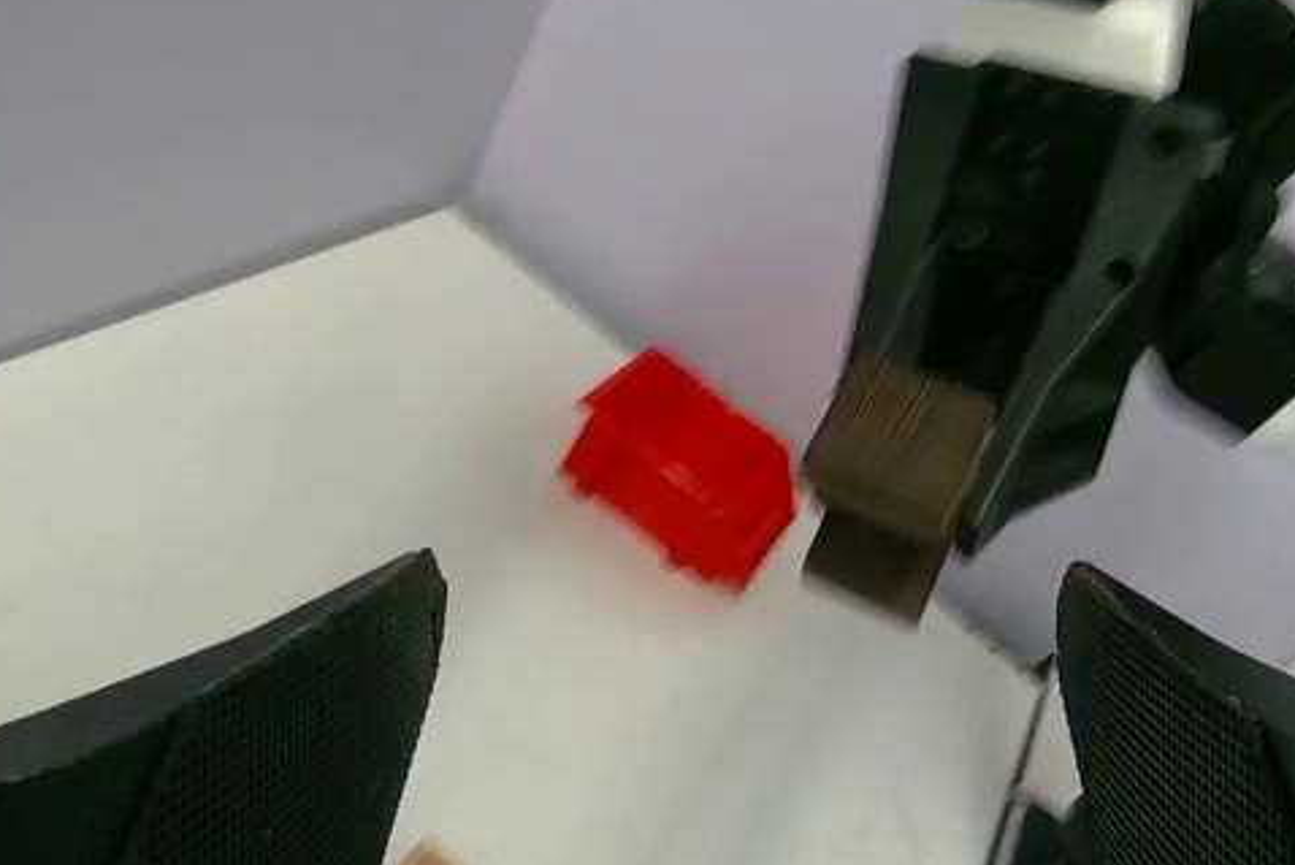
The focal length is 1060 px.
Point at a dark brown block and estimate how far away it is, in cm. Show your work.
Location: (892, 454)
Opposite edges: (821, 420), (971, 476)
Size in pixels = √((971 - 821)² + (476 - 420)²) = 160 px
Actual size ≈ 3.1 cm
Distance from the camera = focal length · actual size / size in pixels = 1060 · 3.1 / 160 = 20.5 cm
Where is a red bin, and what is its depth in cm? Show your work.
Location: (665, 481)
Opposite edges: (589, 396), (776, 541)
Size in pixels = √((776 - 589)² + (541 - 396)²) = 237 px
Actual size ≈ 18.6 cm
Distance from the camera = focal length · actual size / size in pixels = 1060 · 18.6 / 237 = 83.2 cm
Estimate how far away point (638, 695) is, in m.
0.72
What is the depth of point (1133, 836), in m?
0.11
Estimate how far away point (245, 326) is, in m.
0.76
